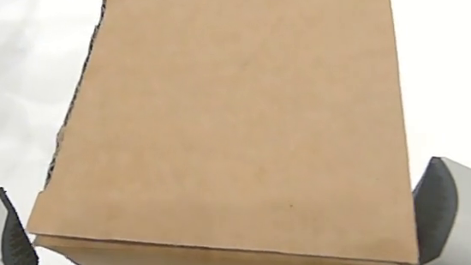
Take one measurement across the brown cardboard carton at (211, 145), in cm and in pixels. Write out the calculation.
Physical size ≈ 8.1 cm
Edge pixels: (55, 148), (406, 143)
Apparent size = sqrt((406 - 55)^2 + (148 - 143)^2) = 351 px
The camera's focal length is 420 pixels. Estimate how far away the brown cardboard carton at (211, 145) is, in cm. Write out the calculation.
Distance = focal length * physical size / apparent size = 420 * 8.1 / 351 = 9.7 cm
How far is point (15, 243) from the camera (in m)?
0.10
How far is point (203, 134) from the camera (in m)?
0.10
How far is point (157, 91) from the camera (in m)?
0.10
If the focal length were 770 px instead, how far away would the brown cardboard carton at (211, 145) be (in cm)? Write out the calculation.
Distance = focal length * physical size / apparent size = 770 * 8.1 / 351 = 17.8 cm
